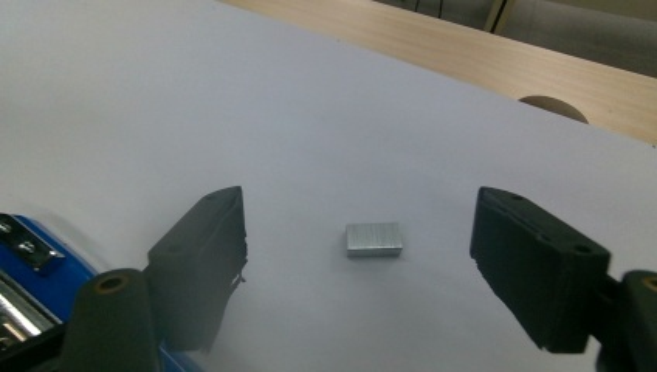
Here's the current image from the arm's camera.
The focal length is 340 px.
Operator: How far off is the small staple block at (374, 239) from whoever took this picture? Roughly is fine.
Robot: 148 mm.
Operator: For this image, determine the depth of the point at (399, 264). Roughly is fine.
Robot: 149 mm.
Operator: depth from camera for the point at (416, 332)
Roughly is fine.
Robot: 133 mm.
Operator: Does the point at (555, 157) appear deeper in the image than the point at (327, 75)?
Robot: No.
Operator: Estimate how far from the lens the point at (296, 103) is. Roughly is fine.
Robot: 207 mm.
Operator: Which is farther out, the point at (33, 124) or the point at (247, 284)?
Robot: The point at (33, 124).
Operator: Based on this photo, what's the distance between the point at (416, 332) and the small staple block at (374, 239)? Roughly is fine.
Robot: 40 mm.
